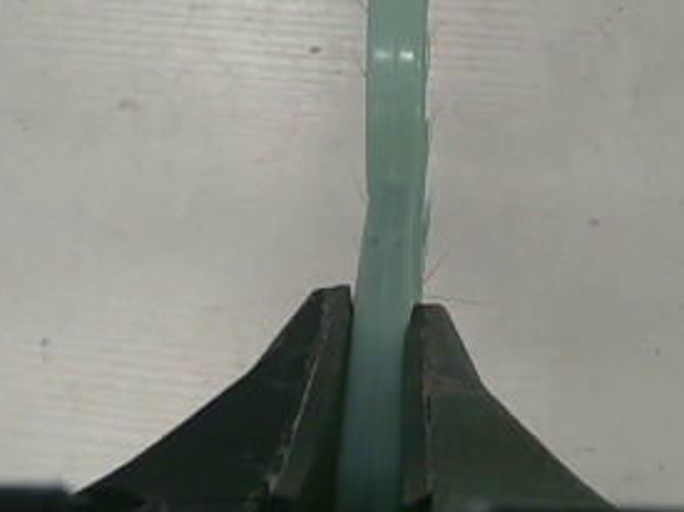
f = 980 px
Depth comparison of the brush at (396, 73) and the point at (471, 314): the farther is the point at (471, 314).
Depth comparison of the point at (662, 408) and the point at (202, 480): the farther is the point at (662, 408).
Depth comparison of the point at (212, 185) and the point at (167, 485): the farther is the point at (212, 185).
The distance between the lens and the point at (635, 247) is 37.3 cm.
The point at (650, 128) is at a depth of 36.7 cm.
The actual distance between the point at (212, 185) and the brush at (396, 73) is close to 21.6 cm.
